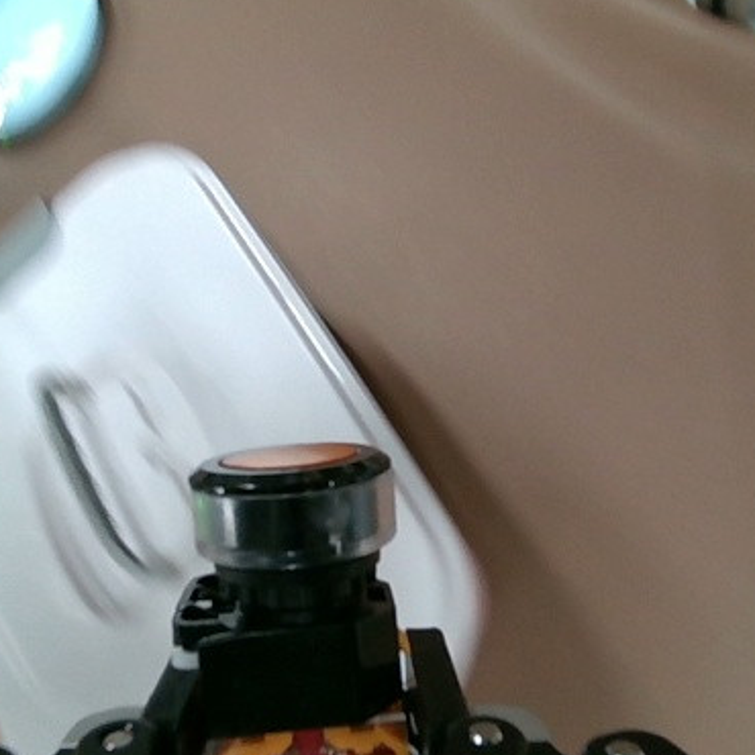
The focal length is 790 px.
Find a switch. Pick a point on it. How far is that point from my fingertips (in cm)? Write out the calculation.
Where the fingertips would meet: at (313, 668), depth ≈ 16.4 cm
Switch: at (288, 551), depth ≈ 12.2 cm
Ahead = object depth − fingertip depth = 12.2 − 16.4 = -4.2 cm
Right of the fingertips ≈ -0.1 cm
Down from the fingertips ≈ -3.3 cm
Straight-line distance = √(ahead² + right² + down²) = √((-4.2)² + (-0.1)² + (-3.3)²) = 5.3 cm
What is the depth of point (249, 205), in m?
0.59
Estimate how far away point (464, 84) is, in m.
0.54
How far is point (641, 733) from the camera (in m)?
0.11
